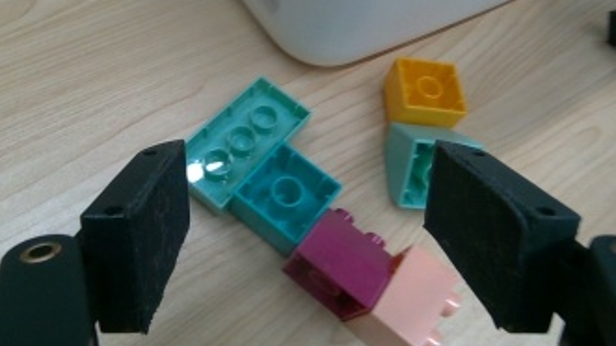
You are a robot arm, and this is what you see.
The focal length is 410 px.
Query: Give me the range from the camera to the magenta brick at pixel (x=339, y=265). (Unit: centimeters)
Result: 14.0 centimeters
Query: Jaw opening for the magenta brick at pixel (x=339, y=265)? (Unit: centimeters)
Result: 3.1 centimeters
